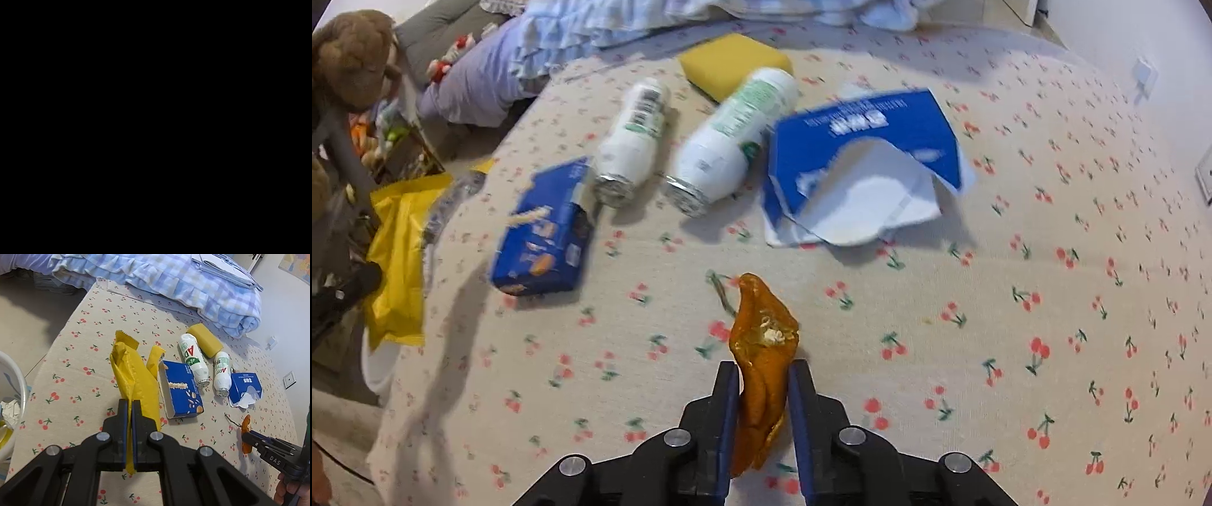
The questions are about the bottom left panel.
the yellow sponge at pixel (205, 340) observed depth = 35 cm
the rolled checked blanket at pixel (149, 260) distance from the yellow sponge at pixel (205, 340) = 25 cm
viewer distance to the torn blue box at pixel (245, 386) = 32 cm
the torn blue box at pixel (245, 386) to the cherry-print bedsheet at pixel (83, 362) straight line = 33 cm
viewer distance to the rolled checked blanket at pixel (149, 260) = 34 cm
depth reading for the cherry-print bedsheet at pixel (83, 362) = 22 cm
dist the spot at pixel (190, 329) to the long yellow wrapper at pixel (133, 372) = 27 cm
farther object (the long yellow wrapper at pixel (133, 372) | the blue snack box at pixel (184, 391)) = The blue snack box
